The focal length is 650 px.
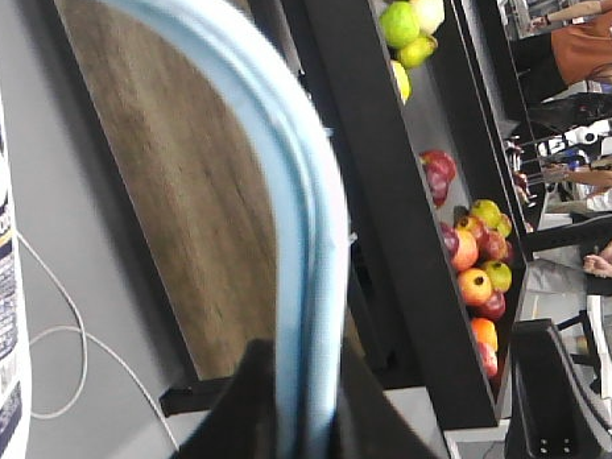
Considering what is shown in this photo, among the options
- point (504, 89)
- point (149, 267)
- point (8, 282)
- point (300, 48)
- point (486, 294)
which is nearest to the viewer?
point (8, 282)

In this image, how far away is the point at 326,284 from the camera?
92mm

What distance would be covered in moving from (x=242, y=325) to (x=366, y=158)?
1.593 feet

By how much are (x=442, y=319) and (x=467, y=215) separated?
0.349 metres

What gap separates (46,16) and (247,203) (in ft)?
1.913

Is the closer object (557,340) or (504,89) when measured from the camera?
(557,340)

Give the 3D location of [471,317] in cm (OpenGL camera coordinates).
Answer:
(32.6, -17.3, -128.9)

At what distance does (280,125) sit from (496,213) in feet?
4.885

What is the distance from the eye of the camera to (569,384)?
0.360m

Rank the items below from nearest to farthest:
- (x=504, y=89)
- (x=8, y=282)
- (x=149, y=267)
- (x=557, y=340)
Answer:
(x=8, y=282) < (x=557, y=340) < (x=149, y=267) < (x=504, y=89)

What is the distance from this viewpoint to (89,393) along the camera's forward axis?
1.317m

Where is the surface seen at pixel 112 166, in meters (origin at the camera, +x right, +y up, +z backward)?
(-0.430, 0.139, -1.446)

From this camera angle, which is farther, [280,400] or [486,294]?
[486,294]

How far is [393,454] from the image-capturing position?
0.257 feet

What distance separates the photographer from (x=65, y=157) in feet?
4.492

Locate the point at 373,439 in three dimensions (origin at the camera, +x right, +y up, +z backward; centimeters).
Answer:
(0.9, -2.6, -8.3)

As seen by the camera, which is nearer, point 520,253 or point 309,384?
point 309,384

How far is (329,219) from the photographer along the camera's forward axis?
8.9 centimetres

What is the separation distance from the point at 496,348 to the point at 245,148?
611mm

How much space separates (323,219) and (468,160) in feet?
5.045

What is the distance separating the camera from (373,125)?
1.052 m

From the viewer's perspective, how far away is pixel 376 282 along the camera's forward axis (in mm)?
1106

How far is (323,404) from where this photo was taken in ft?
0.322
